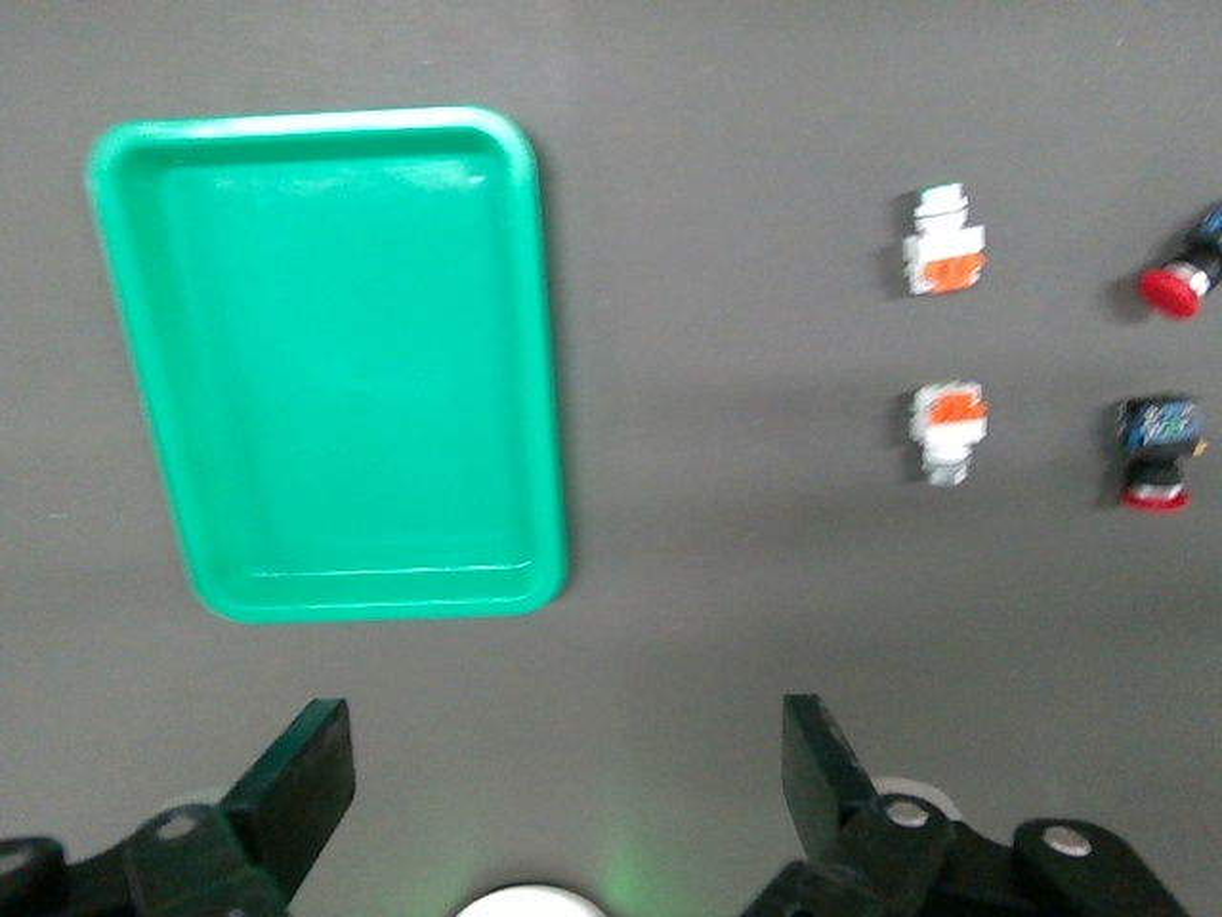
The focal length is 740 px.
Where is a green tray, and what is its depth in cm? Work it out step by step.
Pixel: (329, 276)
Opposite edges: (307, 115), (347, 619)
Span in pixels = √((347 - 307)² + (619 - 115)²) = 506 px
Real span ≈ 33.1 cm
Depth = focal length × real span / span in pixels = 740 × 33.1 / 506 = 48.4 cm
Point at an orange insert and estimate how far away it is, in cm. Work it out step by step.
Pixel: (948, 276)
Opposite edges: (926, 279), (982, 268)
Span in pixels = √((982 - 926)² + (279 - 268)²) = 57 px
Real span ≈ 3.4 cm
Depth = focal length × real span / span in pixels = 740 × 3.4 / 57 = 44.1 cm
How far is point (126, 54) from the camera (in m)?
0.439
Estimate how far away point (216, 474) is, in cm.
51.5
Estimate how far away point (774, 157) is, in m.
0.454
